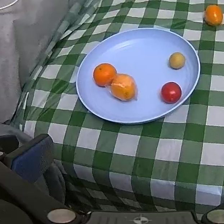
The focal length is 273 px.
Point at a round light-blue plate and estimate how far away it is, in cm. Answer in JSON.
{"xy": [133, 45], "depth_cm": 49.1}
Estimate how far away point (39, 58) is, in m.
0.497
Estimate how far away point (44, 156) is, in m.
0.114
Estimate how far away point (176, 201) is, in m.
0.328
